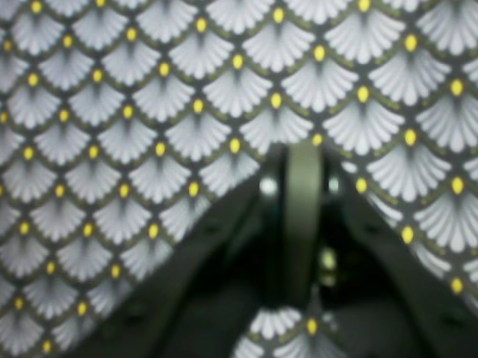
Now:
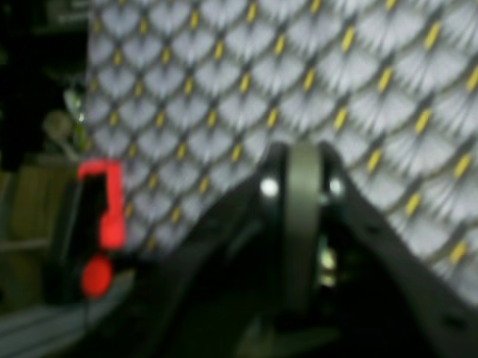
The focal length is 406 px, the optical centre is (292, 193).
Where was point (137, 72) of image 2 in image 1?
out of view
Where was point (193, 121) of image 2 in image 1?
out of view
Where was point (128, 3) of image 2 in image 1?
out of view
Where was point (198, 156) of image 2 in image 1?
out of view
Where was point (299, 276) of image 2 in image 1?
on the gripper
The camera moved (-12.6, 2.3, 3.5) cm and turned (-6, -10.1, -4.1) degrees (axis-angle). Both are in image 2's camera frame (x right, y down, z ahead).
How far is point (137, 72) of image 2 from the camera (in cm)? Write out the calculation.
In image 1: out of view, so can't triangulate
Depth by eye ≈ 25.7 cm
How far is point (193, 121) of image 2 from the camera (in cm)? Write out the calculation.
In image 1: out of view, so can't triangulate
Depth by eye ≈ 23.9 cm
